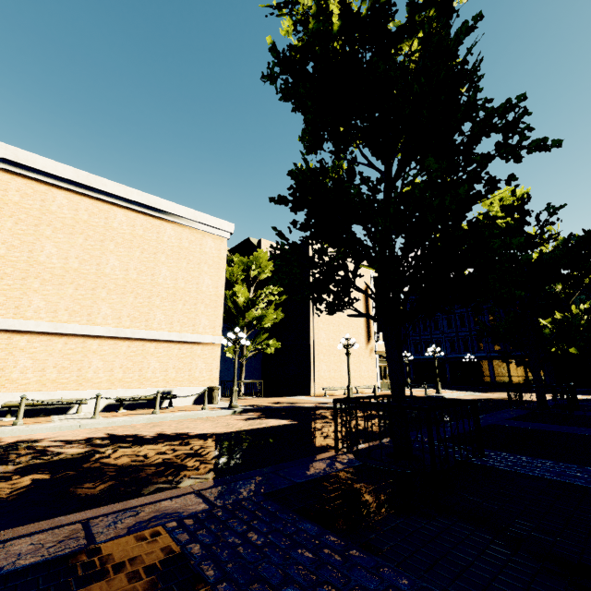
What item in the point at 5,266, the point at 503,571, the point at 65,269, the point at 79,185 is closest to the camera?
the point at 503,571

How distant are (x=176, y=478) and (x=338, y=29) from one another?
908 centimetres

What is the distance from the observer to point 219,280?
17156 mm

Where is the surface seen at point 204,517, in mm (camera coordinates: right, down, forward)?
(-1014, 2476, 3295)

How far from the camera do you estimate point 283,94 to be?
22.2 feet

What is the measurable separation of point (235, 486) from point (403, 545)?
235 cm

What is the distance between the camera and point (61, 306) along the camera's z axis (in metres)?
12.2

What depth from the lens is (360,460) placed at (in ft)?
17.7

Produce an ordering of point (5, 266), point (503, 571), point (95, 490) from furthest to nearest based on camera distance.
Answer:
1. point (5, 266)
2. point (95, 490)
3. point (503, 571)

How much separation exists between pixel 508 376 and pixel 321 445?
35.7 m

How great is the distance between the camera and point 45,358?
457 inches

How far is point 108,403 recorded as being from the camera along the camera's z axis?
41.2ft

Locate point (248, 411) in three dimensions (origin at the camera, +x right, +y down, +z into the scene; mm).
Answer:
(-2038, 5065, 12914)

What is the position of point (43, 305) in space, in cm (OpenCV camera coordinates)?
(-1011, 39, 1188)

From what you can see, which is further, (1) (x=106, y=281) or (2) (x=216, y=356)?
(2) (x=216, y=356)

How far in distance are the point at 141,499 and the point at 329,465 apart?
2906mm

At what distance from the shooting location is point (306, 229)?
625cm

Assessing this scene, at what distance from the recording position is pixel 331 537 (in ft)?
9.49

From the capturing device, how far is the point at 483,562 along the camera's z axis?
2557 mm

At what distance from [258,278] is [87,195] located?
11108 mm

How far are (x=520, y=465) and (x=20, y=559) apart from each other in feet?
22.4

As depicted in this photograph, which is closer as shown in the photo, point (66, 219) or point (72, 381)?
point (72, 381)

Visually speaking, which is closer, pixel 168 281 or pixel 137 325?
pixel 137 325
